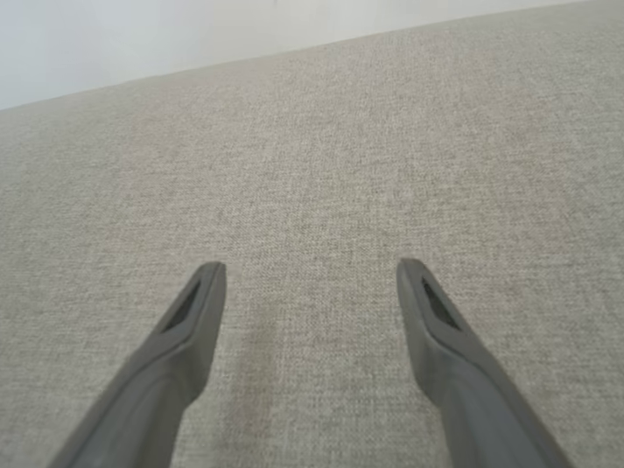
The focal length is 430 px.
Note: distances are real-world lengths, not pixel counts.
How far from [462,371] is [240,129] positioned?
179mm

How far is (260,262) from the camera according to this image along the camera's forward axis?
148 mm

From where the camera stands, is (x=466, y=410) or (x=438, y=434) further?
(x=438, y=434)

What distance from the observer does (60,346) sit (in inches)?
5.58

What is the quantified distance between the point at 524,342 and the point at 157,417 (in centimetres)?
8.9

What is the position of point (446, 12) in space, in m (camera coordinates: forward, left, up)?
(0.463, -0.143, 0.235)

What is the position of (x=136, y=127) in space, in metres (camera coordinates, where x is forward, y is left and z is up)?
(0.251, 0.100, 0.061)

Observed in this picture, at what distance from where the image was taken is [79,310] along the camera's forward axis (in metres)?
0.152

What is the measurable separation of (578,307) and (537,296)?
0.010 metres

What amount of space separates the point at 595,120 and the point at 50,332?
0.708ft

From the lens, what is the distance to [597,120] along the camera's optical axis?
16.4 cm

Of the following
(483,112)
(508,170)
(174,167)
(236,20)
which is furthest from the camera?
(236,20)

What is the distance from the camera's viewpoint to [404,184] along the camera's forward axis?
16.1cm

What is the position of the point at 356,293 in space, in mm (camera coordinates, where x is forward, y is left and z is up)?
(130, -14, -18)

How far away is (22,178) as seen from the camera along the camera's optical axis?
0.762 ft

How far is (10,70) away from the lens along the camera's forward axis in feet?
1.858

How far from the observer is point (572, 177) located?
0.144 m

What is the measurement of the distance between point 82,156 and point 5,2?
0.425 m

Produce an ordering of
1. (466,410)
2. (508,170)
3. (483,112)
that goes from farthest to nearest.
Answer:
(483,112) > (508,170) > (466,410)

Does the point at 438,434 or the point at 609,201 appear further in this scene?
the point at 609,201

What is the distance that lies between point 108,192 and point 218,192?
0.192 feet

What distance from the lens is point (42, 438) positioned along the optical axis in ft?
0.393

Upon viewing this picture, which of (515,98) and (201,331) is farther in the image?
(515,98)
